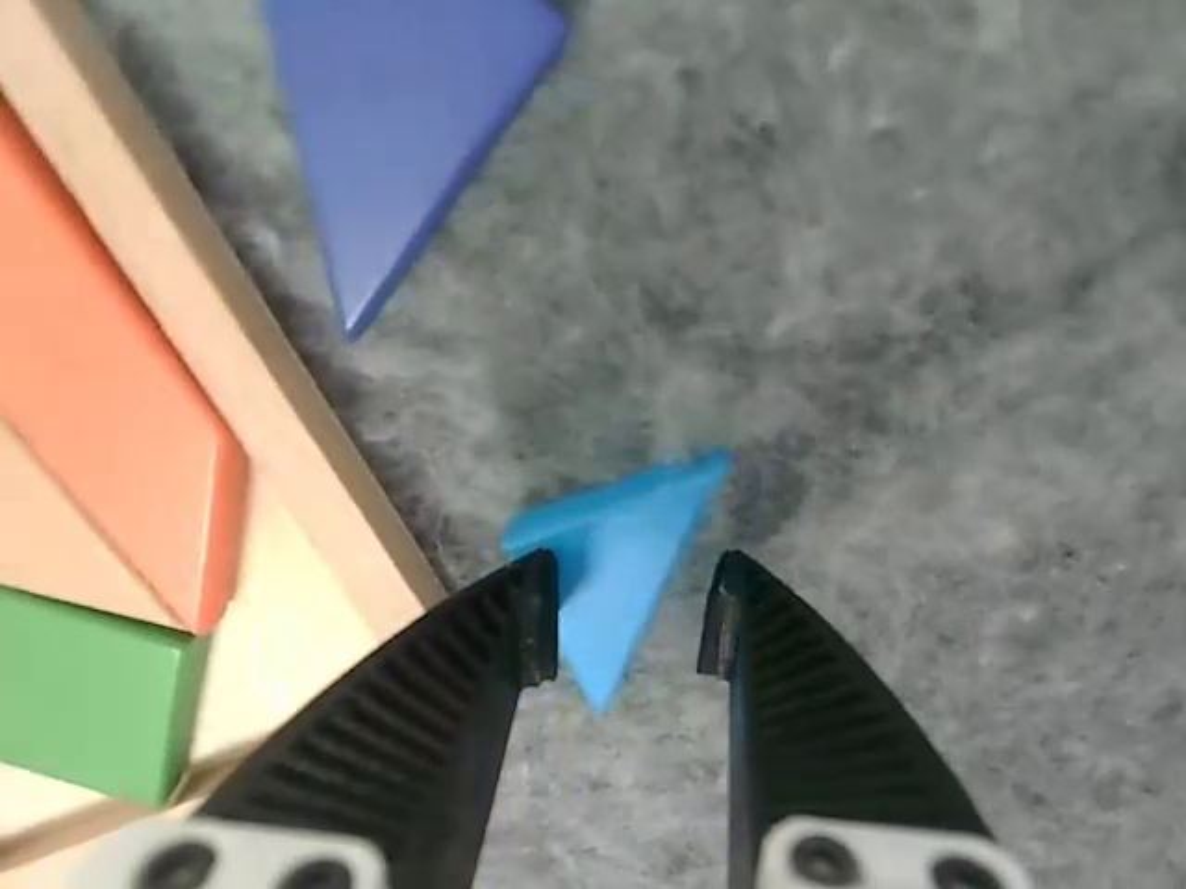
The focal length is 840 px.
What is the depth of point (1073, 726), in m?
0.14
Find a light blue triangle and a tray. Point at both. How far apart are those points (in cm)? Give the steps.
Light blue triangle: pixel (610, 565), depth: about 12.3 cm
Tray: pixel (186, 278), depth: about 10.9 cm
Offset across the image: about 6.8 cm
Depth offset = 12.3 - 10.9 = 1.4 cm
Total distance = sqrt(offset across the image^2 + depth offset^2) = sqrt(6.8^2 + 1.4^2) = 6.9 cm
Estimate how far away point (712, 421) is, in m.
0.12
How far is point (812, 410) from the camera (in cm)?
11.9
